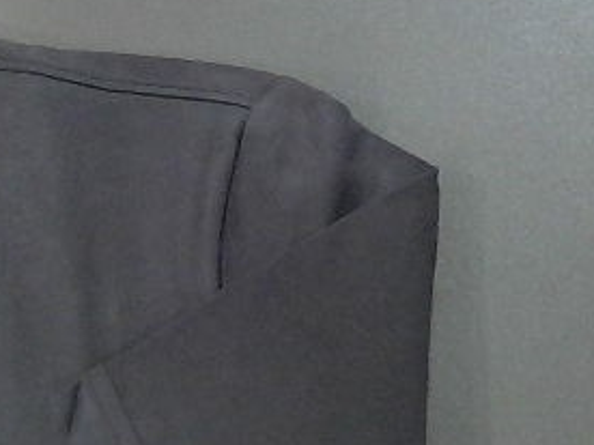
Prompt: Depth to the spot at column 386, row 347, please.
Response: Approximately 11.8in.

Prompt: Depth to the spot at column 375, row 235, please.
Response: Approximately 12.1in.

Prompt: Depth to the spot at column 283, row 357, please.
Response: Approximately 12.1in.

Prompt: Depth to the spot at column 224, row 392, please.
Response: Approximately 12.2in.

